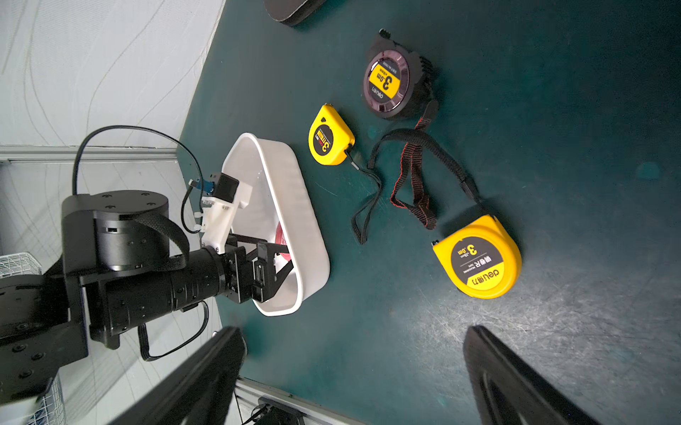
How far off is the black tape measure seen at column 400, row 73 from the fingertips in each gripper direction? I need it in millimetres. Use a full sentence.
For the tool tip to get to the black tape measure seen at column 400, row 73, move it 43mm right, 92mm up and 166mm forward.
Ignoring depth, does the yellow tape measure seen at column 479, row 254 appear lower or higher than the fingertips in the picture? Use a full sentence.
In the picture, the yellow tape measure seen at column 479, row 254 appears higher than the fingertips.
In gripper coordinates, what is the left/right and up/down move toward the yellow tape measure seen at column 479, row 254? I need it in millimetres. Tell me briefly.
Go 102mm right and 27mm down.
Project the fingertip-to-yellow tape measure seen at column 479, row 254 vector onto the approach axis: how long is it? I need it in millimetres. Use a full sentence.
The forward offset of the yellow tape measure seen at column 479, row 254 from the gripper's fingertips along the approach axis is 91mm.
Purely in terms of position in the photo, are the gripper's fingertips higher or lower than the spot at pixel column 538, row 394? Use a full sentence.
In the photo, the gripper's fingertips appear higher than the spot at pixel column 538, row 394.
